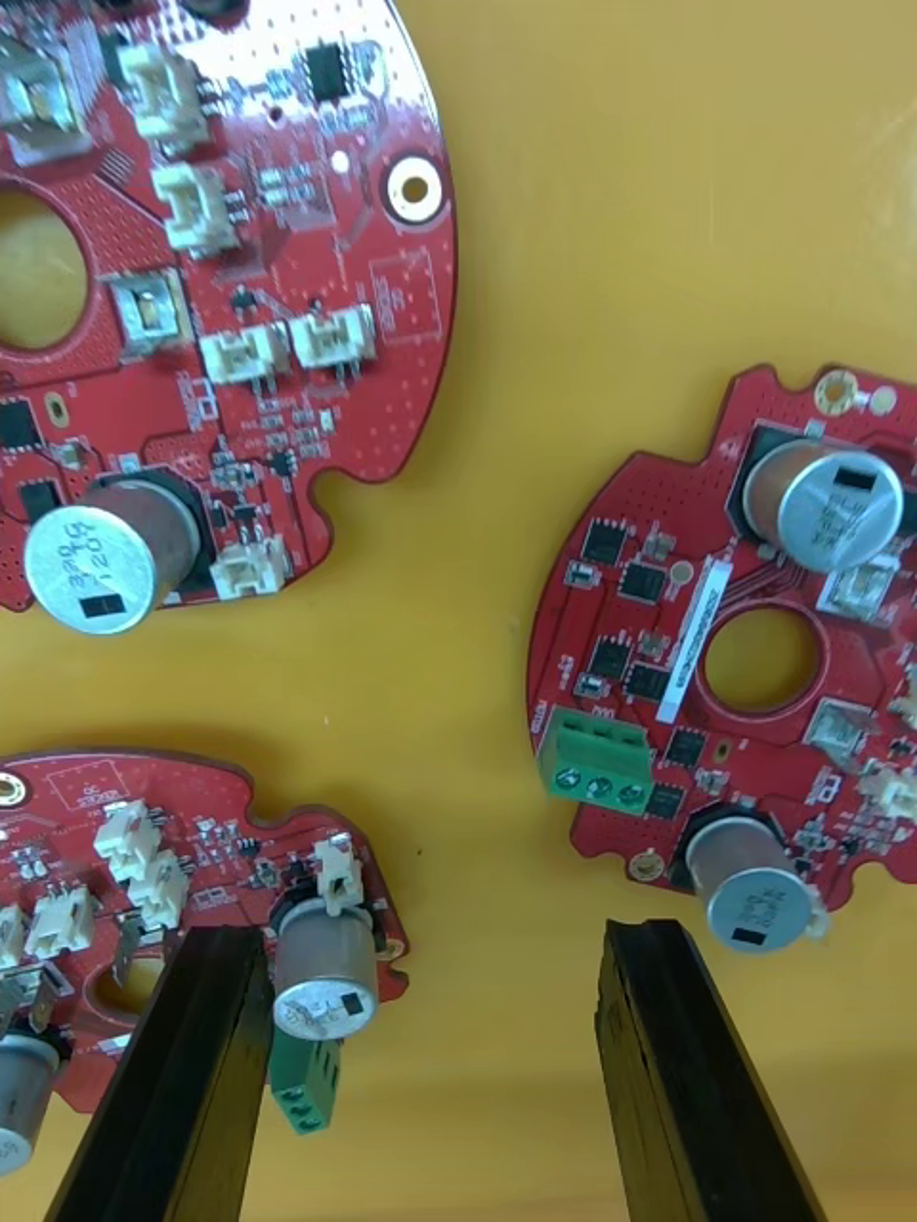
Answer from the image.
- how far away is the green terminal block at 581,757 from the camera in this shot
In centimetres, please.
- About 11.4 centimetres
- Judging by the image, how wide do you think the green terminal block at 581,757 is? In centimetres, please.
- About 1.8 centimetres
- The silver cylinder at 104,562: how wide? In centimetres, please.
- About 2.1 centimetres
